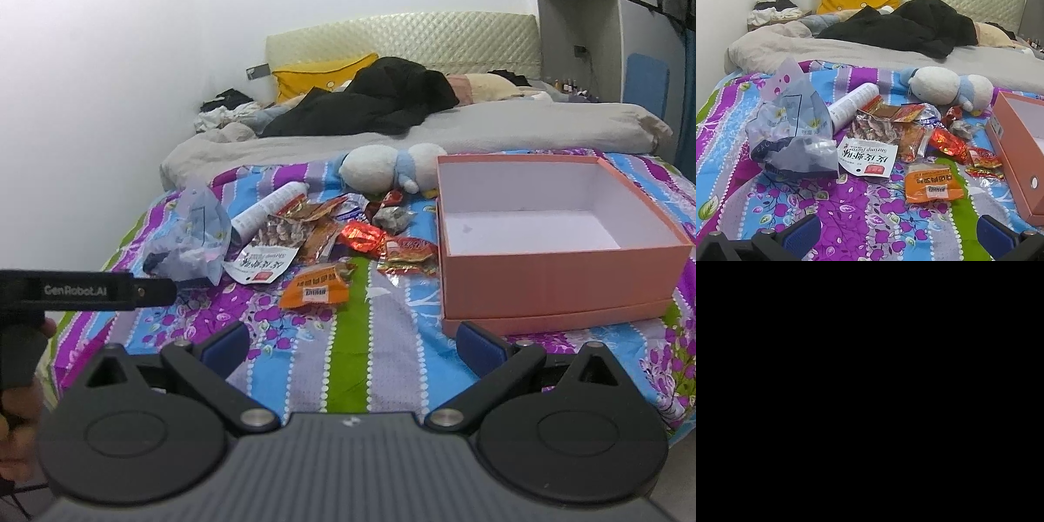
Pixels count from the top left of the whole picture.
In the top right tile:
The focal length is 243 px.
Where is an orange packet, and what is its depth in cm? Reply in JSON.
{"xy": [934, 184], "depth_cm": 39.7}
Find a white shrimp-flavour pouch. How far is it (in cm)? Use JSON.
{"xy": [867, 158], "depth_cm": 45.5}
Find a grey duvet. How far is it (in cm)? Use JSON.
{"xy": [867, 51], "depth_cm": 78.9}
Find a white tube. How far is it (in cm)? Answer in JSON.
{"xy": [853, 105], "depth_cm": 54.3}
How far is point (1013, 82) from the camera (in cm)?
76.7
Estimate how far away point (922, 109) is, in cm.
56.5
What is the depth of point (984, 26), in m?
1.22
